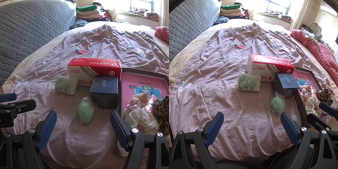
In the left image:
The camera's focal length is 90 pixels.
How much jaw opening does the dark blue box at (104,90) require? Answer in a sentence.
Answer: It measures about 73 mm.
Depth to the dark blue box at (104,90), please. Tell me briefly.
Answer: 235 mm or so.
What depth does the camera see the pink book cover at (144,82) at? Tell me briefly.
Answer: Roughly 302 mm from the viewpoint.
